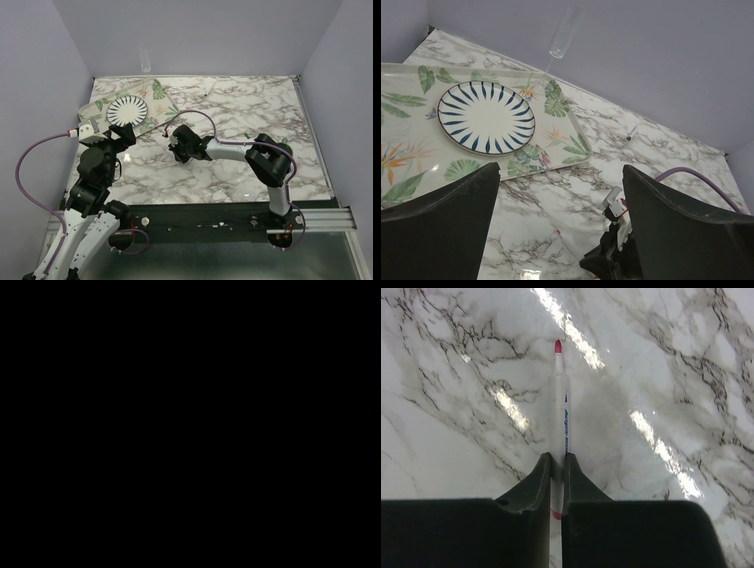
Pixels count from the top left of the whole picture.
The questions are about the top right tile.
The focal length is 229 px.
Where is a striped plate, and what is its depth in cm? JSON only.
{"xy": [486, 117], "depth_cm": 50.0}
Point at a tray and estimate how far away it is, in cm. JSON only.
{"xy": [557, 137], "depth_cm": 57.1}
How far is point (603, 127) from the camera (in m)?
0.68
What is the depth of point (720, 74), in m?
0.69
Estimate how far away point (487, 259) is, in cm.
36.4
